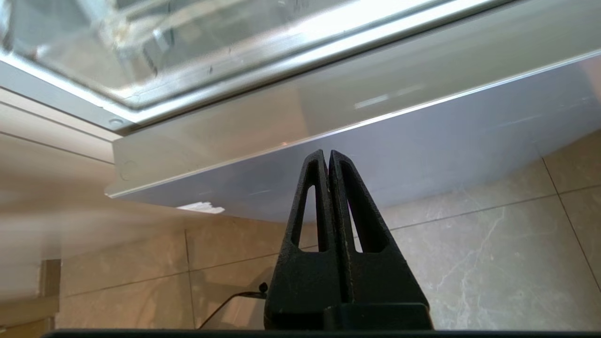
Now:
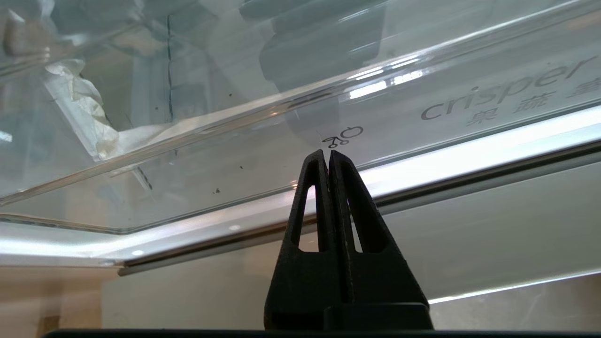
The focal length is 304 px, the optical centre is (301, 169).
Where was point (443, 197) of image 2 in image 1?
[378, 50]
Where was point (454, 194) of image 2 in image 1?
[386, 46]
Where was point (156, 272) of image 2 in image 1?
[157, 127]
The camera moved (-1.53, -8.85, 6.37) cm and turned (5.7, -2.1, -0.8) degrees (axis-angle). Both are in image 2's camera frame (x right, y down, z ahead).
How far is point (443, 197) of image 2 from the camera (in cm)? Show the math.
In image 1: (378, 50)
Lens distortion: small
Corrected for the turn = (378, 50) rotated by (-5.7, 2.1, 0.8) degrees = (389, 84)
Parallax in y = 84 − 197 = -113 px
Pixels from centre = 84 − 169 = -85 px
Depth = (focal length × move down − pixels from centre × move ahead) / parallax = (304 × (-8.85) − (-85) × 6.37) / (-113) = (-2690.4 − (-541.45)) / (-113) = -2148.95 / (-113) = 19.0 cm
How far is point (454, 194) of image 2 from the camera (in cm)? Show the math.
In image 1: (386, 46)
Lens distortion: small
Corrected for the turn = (386, 46) rotated by (-5.7, 2.1, 0.8) degrees = (396, 80)
Parallax in y = 80 − 194 = -114 px
Pixels from centre = 80 − 169 = -89 px
Depth = (focal length × move down − pixels from centre × move ahead) / parallax = (304 × (-8.85) − (-89) × 6.37) / (-114) = (-2690.4 − (-566.93)) / (-114) = -2123.47 / (-114) = 18.6 cm
